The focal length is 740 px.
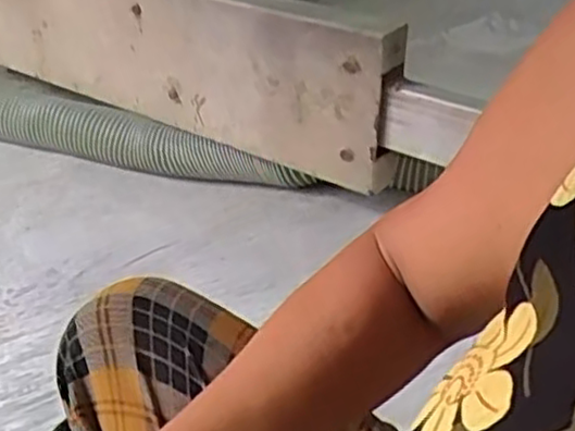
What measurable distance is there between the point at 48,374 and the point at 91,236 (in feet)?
0.95

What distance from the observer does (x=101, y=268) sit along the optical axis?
1.10 m

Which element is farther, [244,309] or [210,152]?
[210,152]

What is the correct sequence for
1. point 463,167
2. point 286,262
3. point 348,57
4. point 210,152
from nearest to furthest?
1. point 463,167
2. point 348,57
3. point 286,262
4. point 210,152

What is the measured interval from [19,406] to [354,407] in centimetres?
60.9

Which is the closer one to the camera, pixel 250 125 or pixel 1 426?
pixel 1 426

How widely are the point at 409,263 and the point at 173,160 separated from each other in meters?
0.97

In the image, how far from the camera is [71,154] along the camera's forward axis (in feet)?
4.50

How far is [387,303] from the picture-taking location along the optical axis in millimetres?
395

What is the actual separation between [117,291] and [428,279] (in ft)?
0.79

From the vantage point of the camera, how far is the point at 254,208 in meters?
1.23

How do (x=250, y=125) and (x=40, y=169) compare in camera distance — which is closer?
(x=250, y=125)

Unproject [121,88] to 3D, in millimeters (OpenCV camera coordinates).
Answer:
(-301, -229, 1308)

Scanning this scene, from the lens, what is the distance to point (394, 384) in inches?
16.38

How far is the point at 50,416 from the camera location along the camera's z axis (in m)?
0.87

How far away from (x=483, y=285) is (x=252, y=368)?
121mm

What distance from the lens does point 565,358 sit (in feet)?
0.80

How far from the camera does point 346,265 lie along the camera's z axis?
41.4 centimetres

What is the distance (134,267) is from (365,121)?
40.5cm

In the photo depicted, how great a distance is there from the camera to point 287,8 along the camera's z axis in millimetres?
1084

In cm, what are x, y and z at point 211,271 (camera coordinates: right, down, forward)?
(-11.3, 8.2, 110.0)

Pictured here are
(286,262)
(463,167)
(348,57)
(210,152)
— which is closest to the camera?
(463,167)

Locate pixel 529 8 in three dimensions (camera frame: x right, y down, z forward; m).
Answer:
(0.600, -0.516, 1.866)
